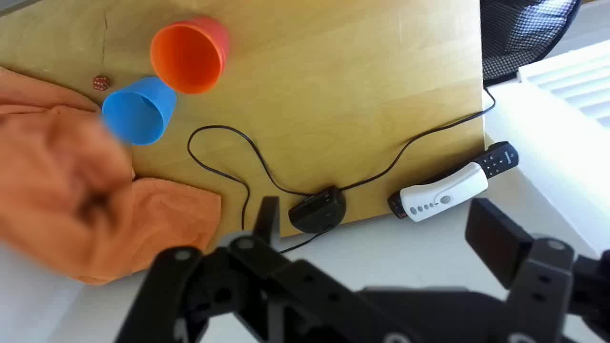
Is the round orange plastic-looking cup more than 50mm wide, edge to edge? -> Yes
